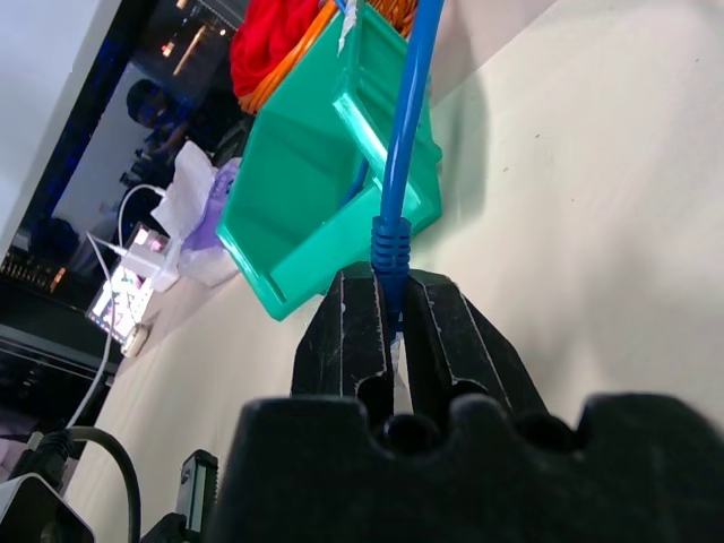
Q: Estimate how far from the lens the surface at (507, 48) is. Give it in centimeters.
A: approx. 24.6 centimeters
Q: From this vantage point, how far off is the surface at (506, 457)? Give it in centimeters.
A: approx. 5.4 centimeters
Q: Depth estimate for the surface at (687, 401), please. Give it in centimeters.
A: approx. 10.6 centimeters
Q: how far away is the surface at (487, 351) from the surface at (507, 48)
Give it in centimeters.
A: approx. 23.1 centimeters
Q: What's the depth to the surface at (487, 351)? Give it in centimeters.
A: approx. 7.1 centimeters
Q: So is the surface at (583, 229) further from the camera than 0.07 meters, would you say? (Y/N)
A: Y
